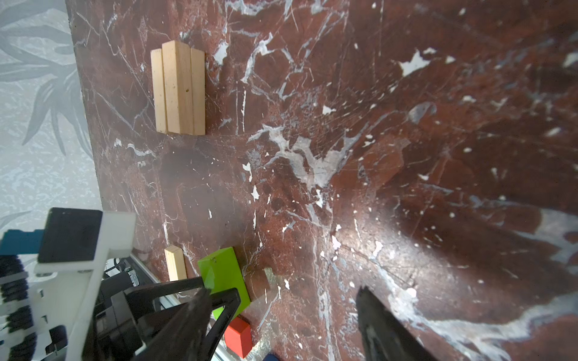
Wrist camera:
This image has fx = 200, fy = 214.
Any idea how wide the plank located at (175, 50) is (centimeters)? About 2.7 cm.
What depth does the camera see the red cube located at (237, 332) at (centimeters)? Approximately 22.2 cm.
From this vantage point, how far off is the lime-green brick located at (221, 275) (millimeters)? That's 214 mm.
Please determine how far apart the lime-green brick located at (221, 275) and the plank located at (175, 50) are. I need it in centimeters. That's roughly 20.6 cm.
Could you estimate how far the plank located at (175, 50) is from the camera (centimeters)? That's 17.9 cm.
